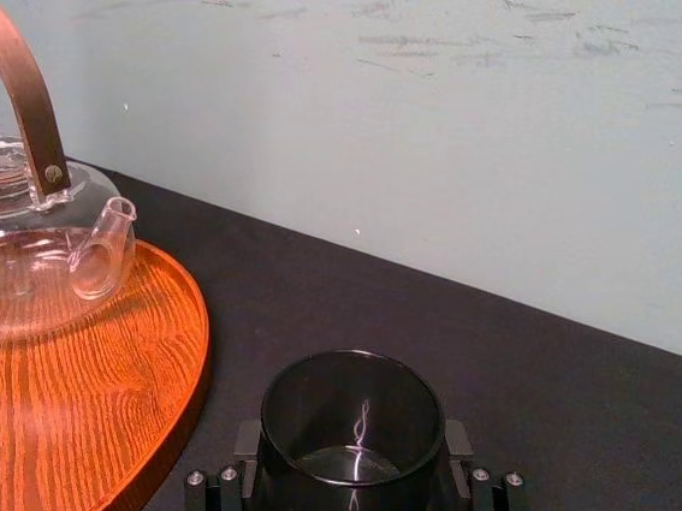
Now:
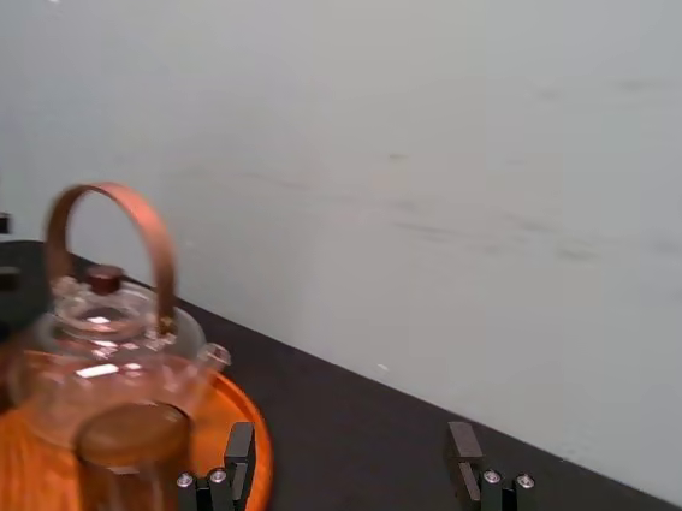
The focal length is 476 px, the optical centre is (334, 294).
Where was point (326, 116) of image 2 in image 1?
out of view
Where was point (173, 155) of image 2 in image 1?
out of view
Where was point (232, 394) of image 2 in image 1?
[171, 271]
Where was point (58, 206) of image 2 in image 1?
out of view
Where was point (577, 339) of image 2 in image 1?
[593, 172]
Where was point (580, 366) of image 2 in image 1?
[594, 207]
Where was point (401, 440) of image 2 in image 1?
[375, 311]
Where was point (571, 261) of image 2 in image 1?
[591, 63]
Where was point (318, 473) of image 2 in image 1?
[272, 351]
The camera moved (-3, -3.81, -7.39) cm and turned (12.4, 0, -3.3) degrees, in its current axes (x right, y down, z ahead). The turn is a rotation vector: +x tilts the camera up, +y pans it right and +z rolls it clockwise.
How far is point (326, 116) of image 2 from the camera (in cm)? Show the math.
In image 1: out of view, so can't triangulate
Depth by eye ~ 46.0 cm
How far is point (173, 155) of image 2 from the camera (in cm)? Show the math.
In image 1: out of view, so can't triangulate
Depth by eye ~ 60.1 cm
